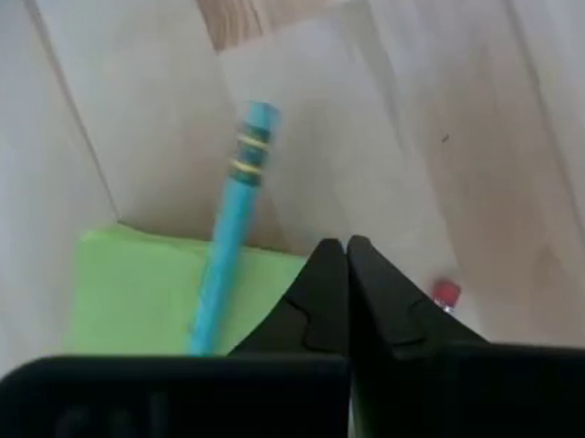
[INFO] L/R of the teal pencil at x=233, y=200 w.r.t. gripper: left
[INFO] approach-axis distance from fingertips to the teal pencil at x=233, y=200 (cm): 2.2
